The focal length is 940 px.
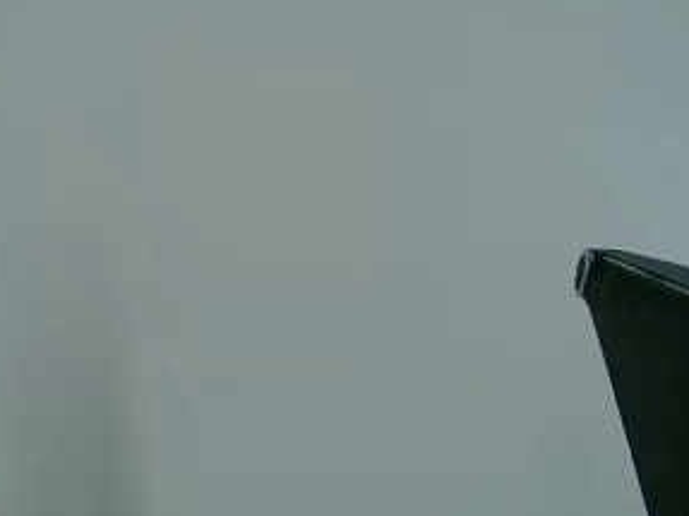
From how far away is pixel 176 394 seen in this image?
184 mm

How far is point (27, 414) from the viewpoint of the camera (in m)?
0.168

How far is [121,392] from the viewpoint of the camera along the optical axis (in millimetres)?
179

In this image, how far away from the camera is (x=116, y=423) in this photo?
0.174m

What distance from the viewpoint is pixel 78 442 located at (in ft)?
0.550
